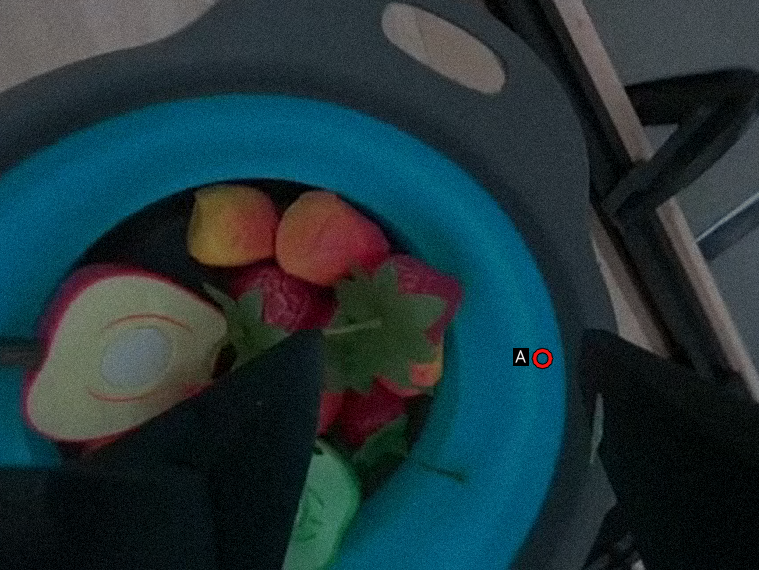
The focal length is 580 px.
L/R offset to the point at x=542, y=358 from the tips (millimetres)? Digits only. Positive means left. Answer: -34
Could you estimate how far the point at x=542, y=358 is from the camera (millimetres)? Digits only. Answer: 177
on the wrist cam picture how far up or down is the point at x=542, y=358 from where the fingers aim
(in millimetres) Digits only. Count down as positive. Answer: 37
